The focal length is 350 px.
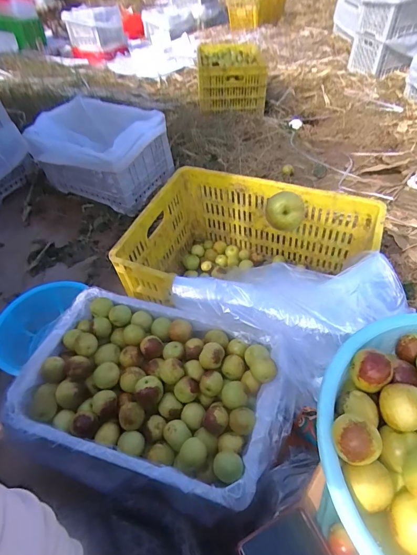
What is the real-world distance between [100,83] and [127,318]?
206.3cm

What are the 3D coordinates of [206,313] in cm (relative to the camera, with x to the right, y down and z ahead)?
(-0.3, 6.8, 66.2)

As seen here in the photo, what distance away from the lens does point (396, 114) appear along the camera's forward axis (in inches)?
77.39

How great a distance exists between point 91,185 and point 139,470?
3.285 ft

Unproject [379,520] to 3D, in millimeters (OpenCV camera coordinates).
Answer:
(152, 216, 310)

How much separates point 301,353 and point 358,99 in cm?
220.1

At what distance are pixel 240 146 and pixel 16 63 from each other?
1730 millimetres

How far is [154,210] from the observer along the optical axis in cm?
86.8

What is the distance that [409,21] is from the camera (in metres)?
2.155

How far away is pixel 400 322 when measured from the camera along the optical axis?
36.8cm

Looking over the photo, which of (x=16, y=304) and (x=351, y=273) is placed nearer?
(x=351, y=273)

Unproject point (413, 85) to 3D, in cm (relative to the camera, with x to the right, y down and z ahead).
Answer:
(119.0, -112.0, 203.7)

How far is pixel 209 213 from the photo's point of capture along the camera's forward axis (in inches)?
40.74

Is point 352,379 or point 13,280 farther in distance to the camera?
point 13,280

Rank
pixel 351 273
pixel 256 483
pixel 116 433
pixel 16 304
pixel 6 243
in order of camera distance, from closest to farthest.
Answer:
pixel 256 483 < pixel 116 433 < pixel 351 273 < pixel 16 304 < pixel 6 243

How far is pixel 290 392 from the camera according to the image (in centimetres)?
54.2

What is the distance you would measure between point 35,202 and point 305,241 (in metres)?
1.019

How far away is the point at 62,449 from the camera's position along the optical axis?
54.2cm

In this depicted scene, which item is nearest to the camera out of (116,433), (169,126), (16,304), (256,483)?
(256,483)

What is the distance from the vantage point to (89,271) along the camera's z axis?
1122 mm

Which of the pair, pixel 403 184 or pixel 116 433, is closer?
pixel 116 433

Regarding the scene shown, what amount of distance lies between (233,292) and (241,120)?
1396 millimetres

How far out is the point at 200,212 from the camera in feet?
3.448
